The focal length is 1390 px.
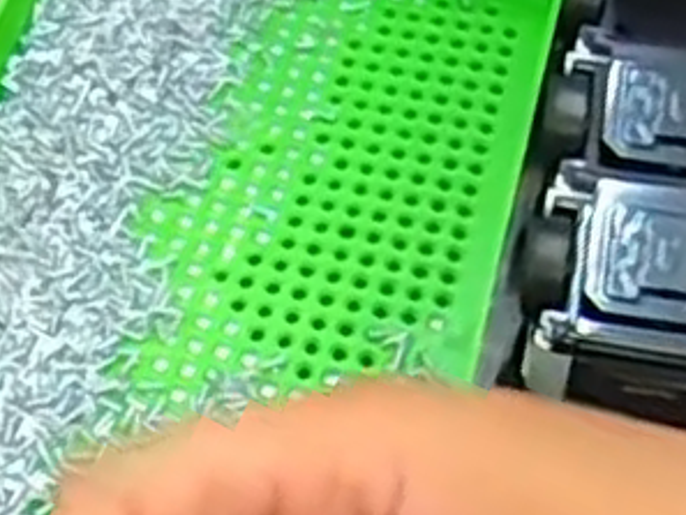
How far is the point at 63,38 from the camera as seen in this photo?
382mm

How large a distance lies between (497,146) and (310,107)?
52 mm

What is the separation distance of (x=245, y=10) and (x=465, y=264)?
0.104m

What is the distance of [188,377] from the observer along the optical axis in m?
0.339

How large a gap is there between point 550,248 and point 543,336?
22mm

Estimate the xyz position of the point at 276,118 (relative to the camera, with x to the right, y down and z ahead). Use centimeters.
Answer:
(-1.9, -3.8, 38.1)

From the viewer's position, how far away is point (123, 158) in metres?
0.370

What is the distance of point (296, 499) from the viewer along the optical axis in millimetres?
189

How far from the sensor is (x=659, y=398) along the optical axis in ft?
1.040

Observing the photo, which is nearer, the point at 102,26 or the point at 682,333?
the point at 682,333

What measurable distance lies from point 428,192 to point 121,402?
9.8 centimetres

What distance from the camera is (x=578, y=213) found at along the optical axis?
327 millimetres

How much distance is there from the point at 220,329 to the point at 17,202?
0.063 meters

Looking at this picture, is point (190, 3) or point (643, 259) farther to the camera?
point (190, 3)

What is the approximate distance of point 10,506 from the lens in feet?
1.038

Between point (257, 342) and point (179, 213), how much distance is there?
4.5 centimetres

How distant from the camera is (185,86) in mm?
382

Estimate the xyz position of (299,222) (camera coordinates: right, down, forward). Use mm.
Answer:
(-12, -9, 363)

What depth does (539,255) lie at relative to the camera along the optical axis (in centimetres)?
32.1

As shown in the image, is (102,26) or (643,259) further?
(102,26)

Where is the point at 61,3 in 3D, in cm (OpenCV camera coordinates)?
(-8.0, -7.2, 38.7)
